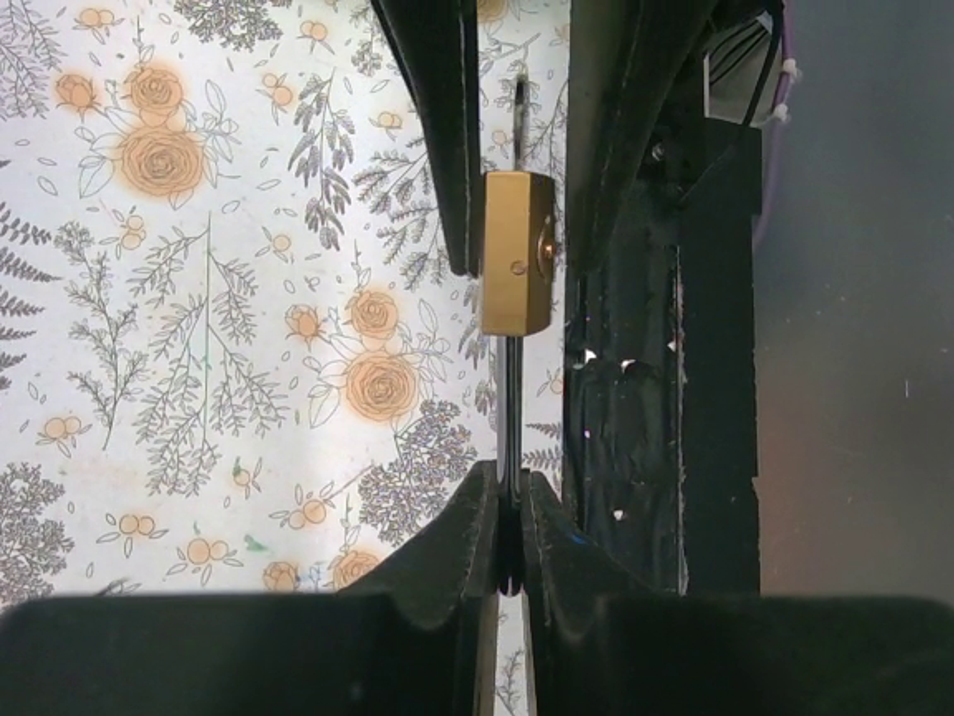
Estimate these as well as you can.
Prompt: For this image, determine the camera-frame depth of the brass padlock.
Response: 4.0 in

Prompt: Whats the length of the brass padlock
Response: 1.0 in

